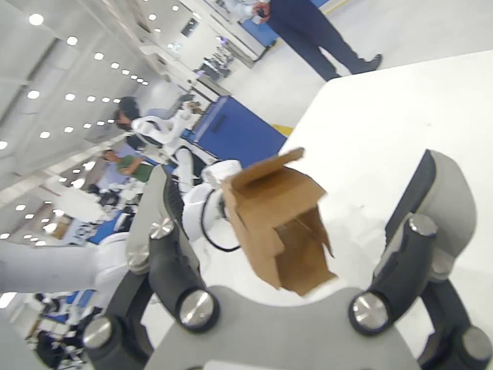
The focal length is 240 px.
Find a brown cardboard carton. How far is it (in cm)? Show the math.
Pixel: (272, 186)
Opposite edges: (257, 163), (315, 287)
Size in the image = √((315 - 257)² + (287 - 163)²) = 137 px
Real size ≈ 12.9 cm
Distance from the camera = focal length × real size / size in the image = 240 × 12.9 / 137 = 22.6 cm
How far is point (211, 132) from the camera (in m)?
1.596
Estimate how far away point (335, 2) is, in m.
4.159
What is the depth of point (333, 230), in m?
0.496
